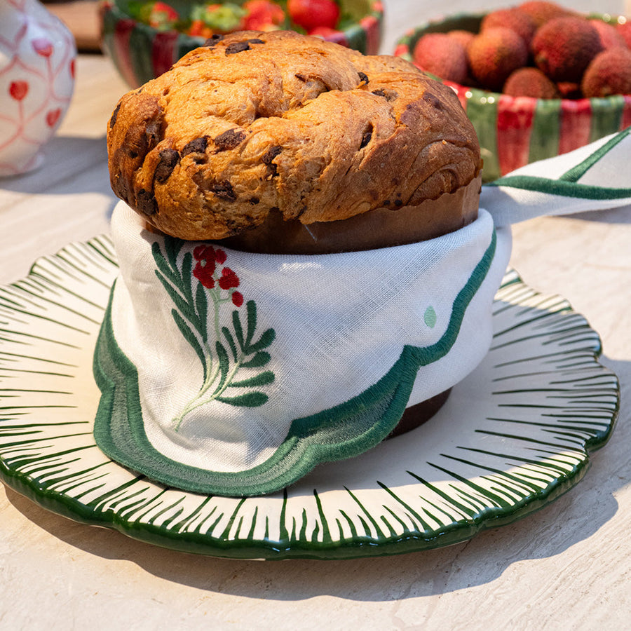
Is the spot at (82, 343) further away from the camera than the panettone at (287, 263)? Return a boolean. true
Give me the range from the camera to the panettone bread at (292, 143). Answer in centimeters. Looking through the camera, the panettone bread at (292, 143) is about 47.8 cm away.
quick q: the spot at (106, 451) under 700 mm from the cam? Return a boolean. true
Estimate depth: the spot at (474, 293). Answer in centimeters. The distance from the camera to the spot at (474, 293) is 52.7 cm.
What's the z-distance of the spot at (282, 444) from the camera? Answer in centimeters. The z-distance from the camera to the spot at (282, 444) is 50.6 cm.
